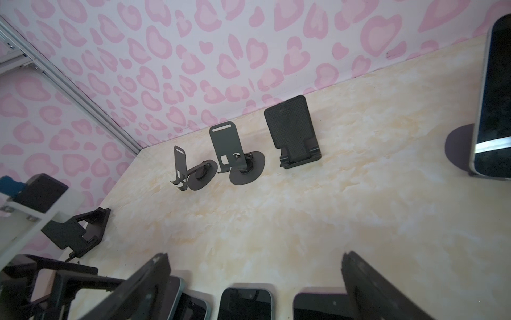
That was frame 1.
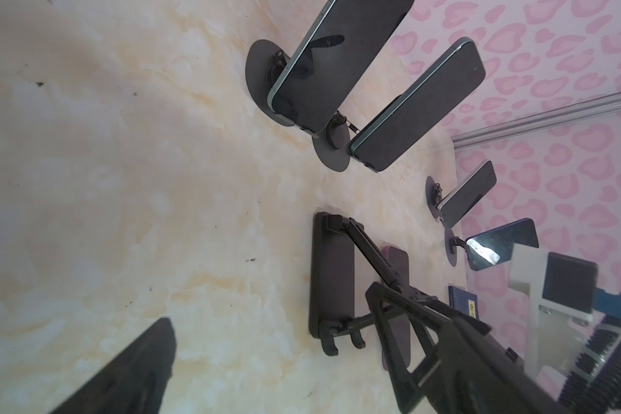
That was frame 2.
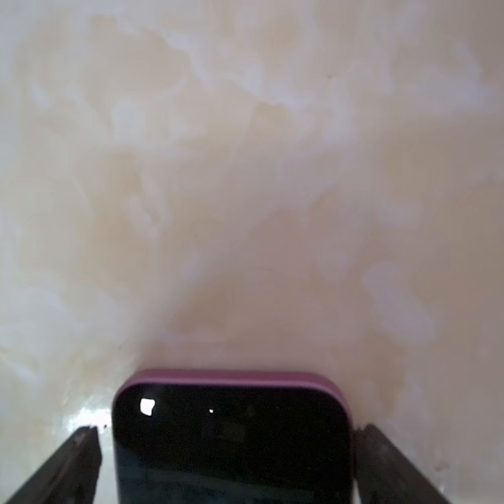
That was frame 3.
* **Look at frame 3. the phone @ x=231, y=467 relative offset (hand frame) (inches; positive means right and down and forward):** 0.1, 0.4, 0.0
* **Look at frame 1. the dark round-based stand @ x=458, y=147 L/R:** right
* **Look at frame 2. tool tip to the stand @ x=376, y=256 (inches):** 7.6
